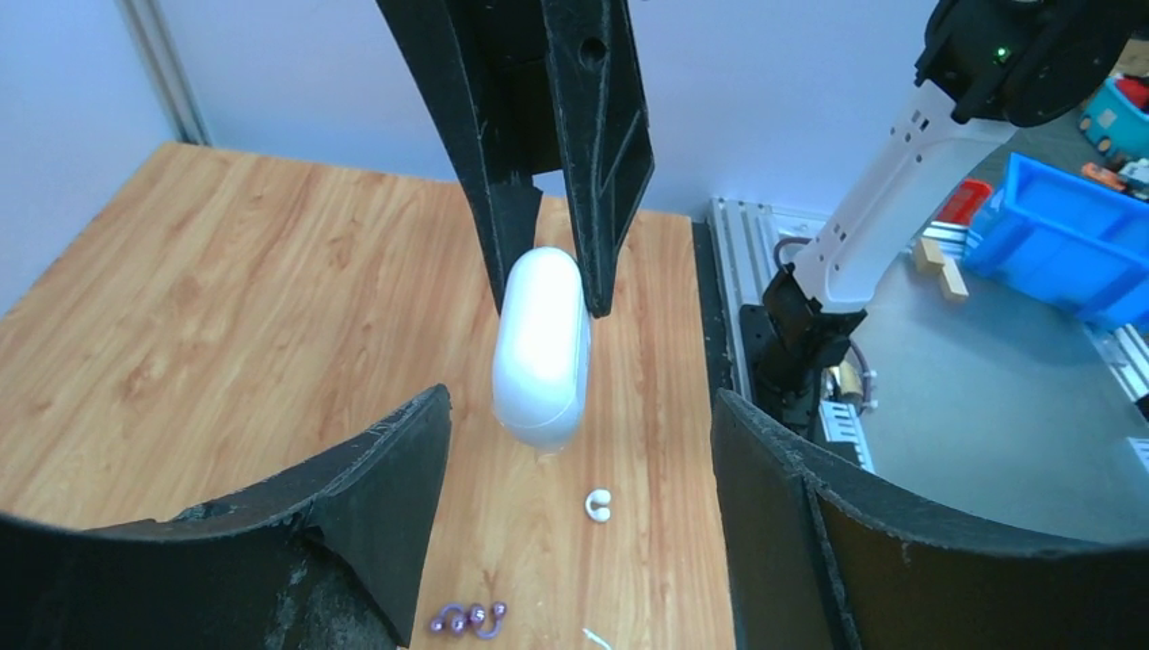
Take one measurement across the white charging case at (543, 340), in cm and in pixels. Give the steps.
Actual span ≈ 6.2 cm
Edges: (533, 446), (552, 248)
Span in pixels = √((552 - 533)² + (446 - 248)²) = 199 px
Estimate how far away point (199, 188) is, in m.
0.711
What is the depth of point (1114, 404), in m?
0.708
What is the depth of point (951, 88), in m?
0.385
